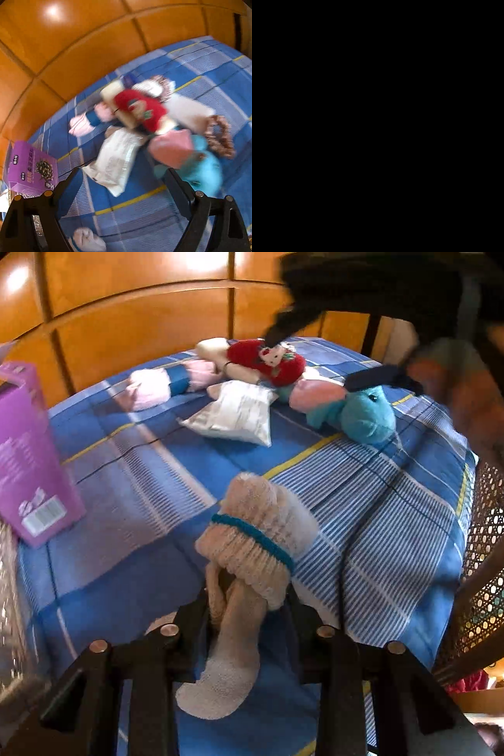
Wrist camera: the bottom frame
### What is the depth value of the teal plush seen at (360, 415)?
20.0 centimeters from the camera.

### camera to the red plush toy seen at (267, 358) distance pls
24.4 centimeters from the camera.

### What distance is the beige fuzzy sock seen at (256, 539) from the camera at?
The depth is 10.3 centimeters.

### Can you tell me whether point (67, 514) or the blue plaid cloth seen at (139, 484) is closer to the camera?
Point (67, 514) sits closer.

### Check whether the white pillow packet seen at (236, 415) lies at a greater depth than point (91, 632). True or false?
true

